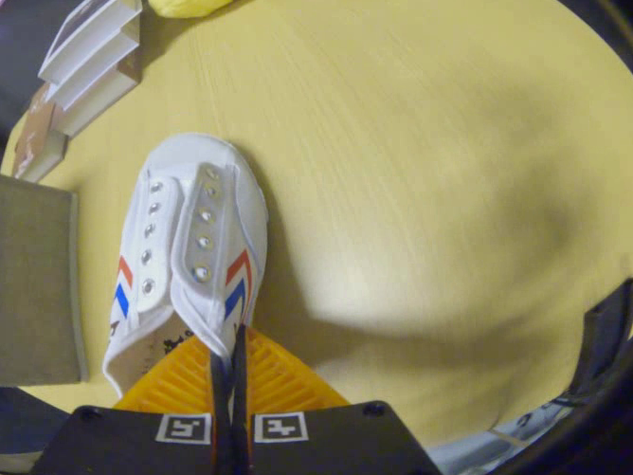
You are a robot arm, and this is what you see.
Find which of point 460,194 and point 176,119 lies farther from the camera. point 176,119
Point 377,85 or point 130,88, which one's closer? point 377,85
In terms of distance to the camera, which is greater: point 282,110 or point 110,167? point 110,167
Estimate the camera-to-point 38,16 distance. ~33.9 centimeters
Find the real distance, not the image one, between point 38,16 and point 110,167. ~70.4 centimeters
